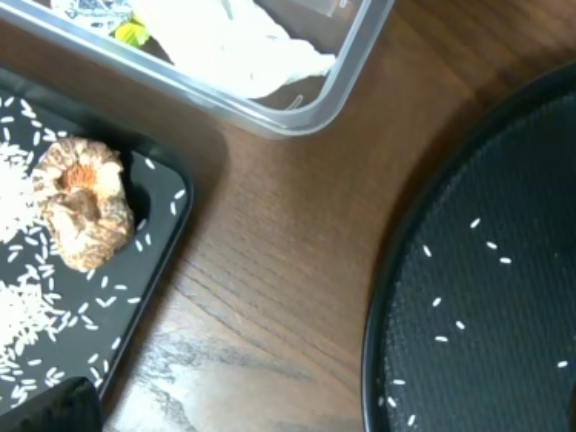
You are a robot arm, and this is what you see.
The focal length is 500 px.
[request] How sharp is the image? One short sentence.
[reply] The image is a little soft, but the main objects and scattered grains are still clear.
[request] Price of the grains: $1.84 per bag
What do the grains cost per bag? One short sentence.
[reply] The grains cost $1.84 per bag.
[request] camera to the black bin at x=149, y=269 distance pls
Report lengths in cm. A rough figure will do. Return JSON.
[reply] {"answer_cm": 27}
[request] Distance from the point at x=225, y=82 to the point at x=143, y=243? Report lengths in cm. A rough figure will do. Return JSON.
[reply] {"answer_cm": 9}
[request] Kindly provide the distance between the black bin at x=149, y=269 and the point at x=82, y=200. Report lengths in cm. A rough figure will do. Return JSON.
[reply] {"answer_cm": 5}
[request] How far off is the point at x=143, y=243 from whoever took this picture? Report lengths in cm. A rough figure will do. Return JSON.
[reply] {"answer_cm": 27}
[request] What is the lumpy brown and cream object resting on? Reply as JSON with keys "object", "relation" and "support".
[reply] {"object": "lumpy brown and cream object", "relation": "on", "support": "black tray"}
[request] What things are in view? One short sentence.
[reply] There is a black tray, a round-edged black pan or tray, a clear plastic container with white material inside, white rice-like grains, a lumpy brown and cream object, and a wooden surface.
